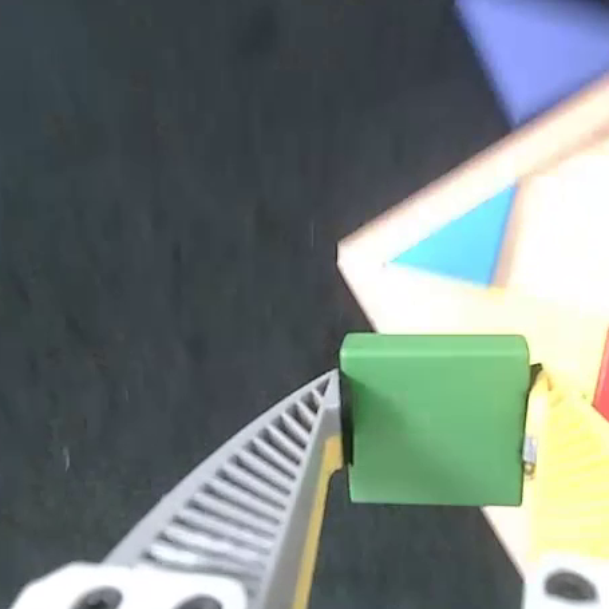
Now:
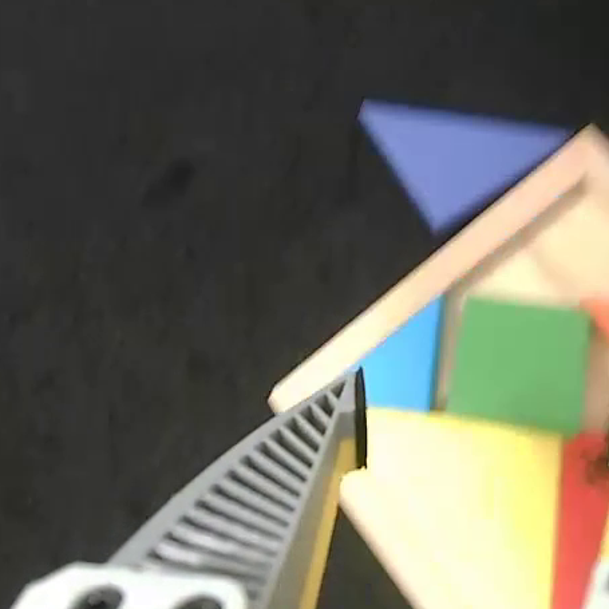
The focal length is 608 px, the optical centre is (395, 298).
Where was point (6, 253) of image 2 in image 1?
[81, 89]
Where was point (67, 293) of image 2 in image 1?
[142, 137]
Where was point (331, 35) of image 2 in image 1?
out of view
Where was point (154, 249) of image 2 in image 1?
[233, 104]
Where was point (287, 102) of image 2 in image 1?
out of view
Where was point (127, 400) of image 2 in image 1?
[195, 247]
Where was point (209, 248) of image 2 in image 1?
[288, 110]
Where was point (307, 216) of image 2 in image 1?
[389, 90]
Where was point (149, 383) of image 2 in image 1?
[217, 233]
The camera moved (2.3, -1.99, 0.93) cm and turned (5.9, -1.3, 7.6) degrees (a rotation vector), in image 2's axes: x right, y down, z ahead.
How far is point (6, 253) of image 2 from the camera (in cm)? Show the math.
Match in image 1: (81, 89)
Lens distortion: small
With the camera's turn undone = (81, 89) rotated by (-5.9, 1.3, -7.6) degrees = (86, 199)
Disparity in x = 86 − 6 = 80 px
Pixels from centre = 86 − 395 = -309 px
Depth = (focal length × move right − pixels from centre × move ahead) / disparity = (608 × 2.3 − (-309) × 0.93) / 80 = (1398.4 − (-287.37)) / 80 = 1685.77 / 80 = 21.1 cm
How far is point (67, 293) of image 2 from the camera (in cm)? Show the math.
Match in image 1: (142, 137)
Lens distortion: small
With the camera's turn undone = (142, 137) rotated by (-5.9, 1.3, -7.6) degrees = (148, 236)
Disparity in x = 148 − 67 = 81 px
Pixels from centre = 148 − 395 = -247 px
Depth = (focal length × move right − pixels from centre × move ahead) / disparity = (608 × 2.3 − (-247) × 0.93) / 81 = (1398.4 − (-229.71)) / 81 = 1628.11 / 81 = 20.1 cm
